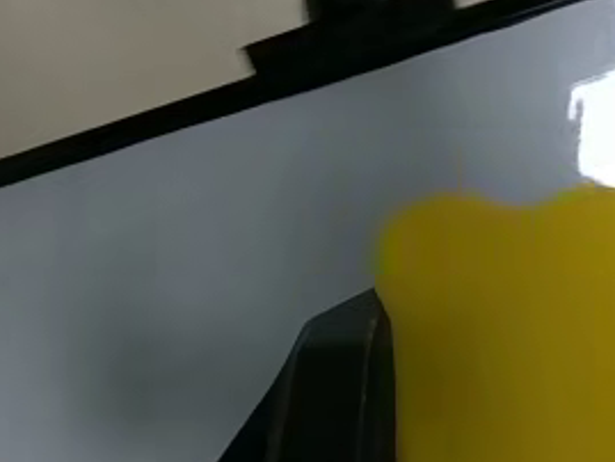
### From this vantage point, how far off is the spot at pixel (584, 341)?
3.5 in.

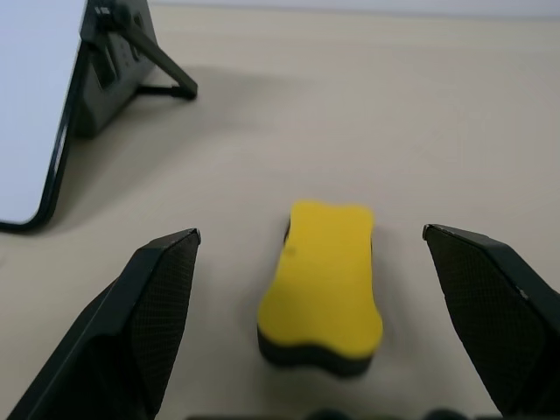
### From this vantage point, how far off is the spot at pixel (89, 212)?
6.5 in.

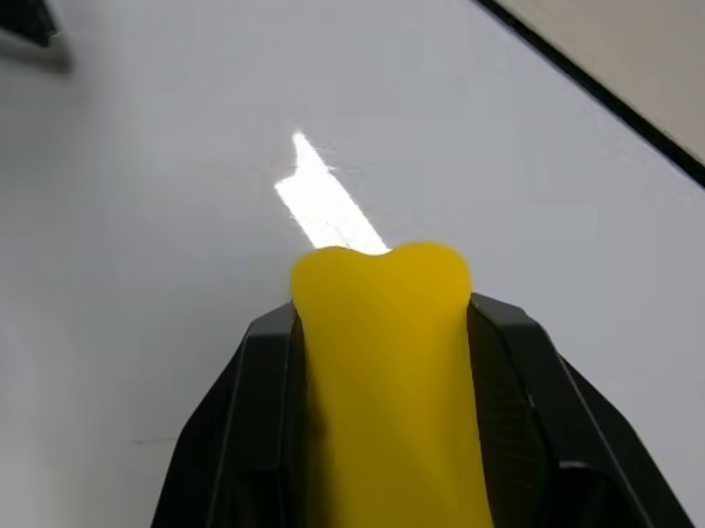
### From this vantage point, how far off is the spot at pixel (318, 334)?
3.5 in.

